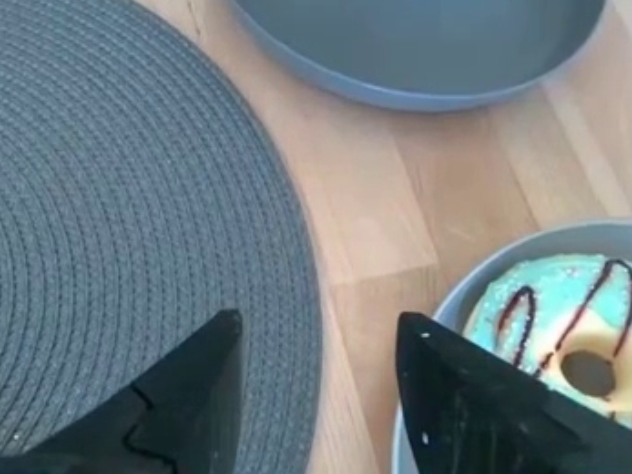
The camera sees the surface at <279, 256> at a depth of 224 millimetres.
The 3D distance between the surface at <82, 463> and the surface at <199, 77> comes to 236 millimetres.
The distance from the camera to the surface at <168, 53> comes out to 258 millimetres.
